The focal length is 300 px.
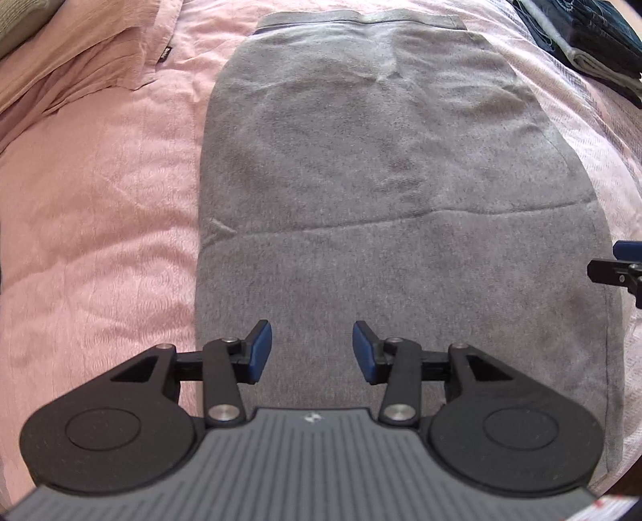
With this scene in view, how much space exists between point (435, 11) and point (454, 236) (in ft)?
1.351

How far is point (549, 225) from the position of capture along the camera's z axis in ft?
0.753

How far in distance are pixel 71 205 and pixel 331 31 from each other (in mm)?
408

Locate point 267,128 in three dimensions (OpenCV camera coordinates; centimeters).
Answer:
(-4.9, -12.8, 28.5)

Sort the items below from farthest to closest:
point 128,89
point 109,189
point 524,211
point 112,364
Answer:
1. point 128,89
2. point 109,189
3. point 524,211
4. point 112,364

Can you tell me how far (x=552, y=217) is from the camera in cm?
23.1

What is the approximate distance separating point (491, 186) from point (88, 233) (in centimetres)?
43.3

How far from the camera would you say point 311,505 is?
0.116 feet

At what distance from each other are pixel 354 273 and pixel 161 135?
0.272 metres

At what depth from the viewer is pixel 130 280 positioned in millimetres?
248

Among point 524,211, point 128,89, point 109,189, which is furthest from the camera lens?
point 128,89

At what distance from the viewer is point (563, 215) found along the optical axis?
0.752 ft

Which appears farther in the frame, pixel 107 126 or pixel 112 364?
pixel 107 126

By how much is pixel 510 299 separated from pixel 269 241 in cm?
21.5

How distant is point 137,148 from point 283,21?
0.911 feet

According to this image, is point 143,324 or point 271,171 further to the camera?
point 271,171

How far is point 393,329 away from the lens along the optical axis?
21.5cm

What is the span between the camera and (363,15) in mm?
339

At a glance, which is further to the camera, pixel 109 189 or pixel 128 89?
pixel 128 89

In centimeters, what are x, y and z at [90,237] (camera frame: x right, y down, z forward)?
(-25.2, -1.8, 26.5)

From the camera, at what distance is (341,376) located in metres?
0.207

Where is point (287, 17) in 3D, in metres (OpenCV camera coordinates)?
(-0.043, -0.354, 0.343)

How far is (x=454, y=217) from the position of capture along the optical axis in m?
0.243
